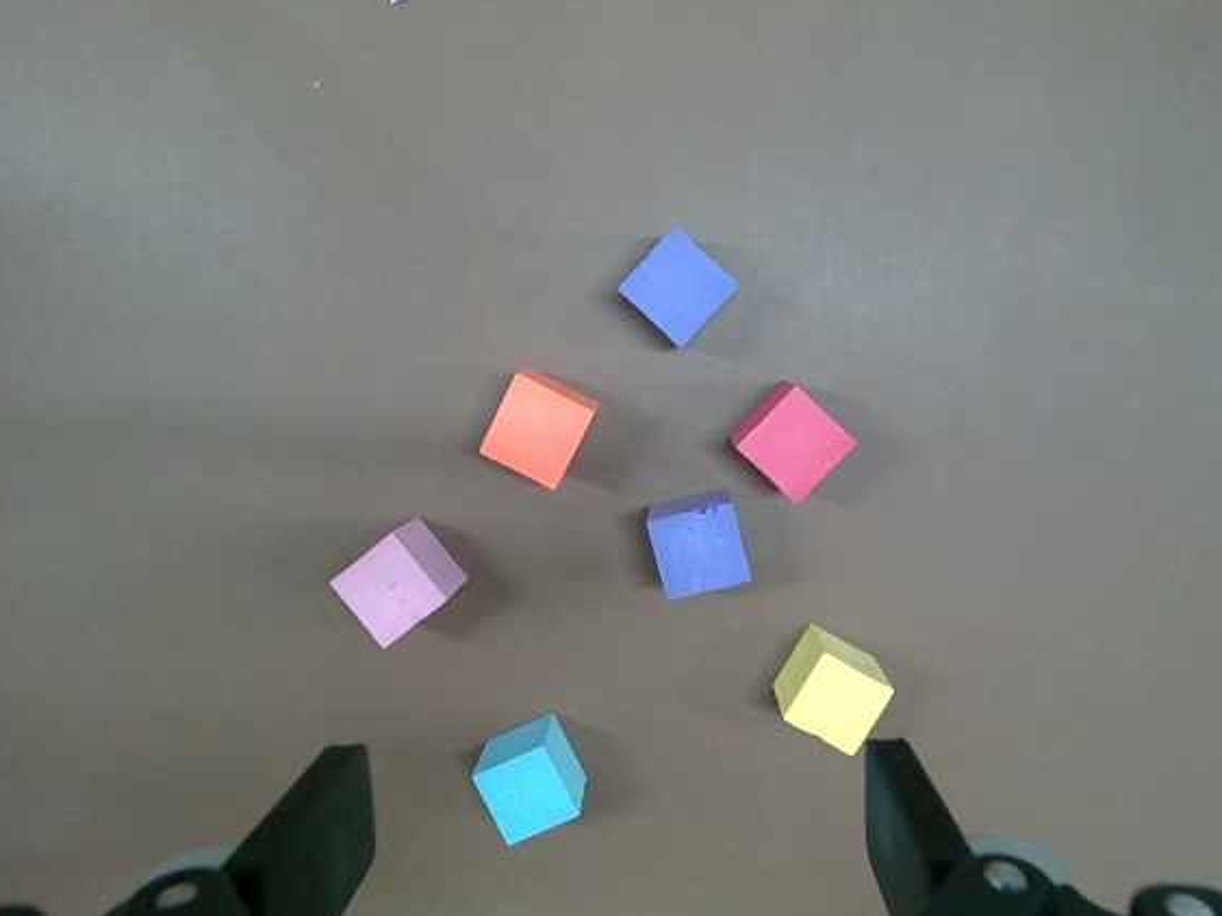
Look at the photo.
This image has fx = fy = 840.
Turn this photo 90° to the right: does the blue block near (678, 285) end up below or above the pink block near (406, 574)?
below
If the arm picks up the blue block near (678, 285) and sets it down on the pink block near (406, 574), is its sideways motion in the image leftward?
yes
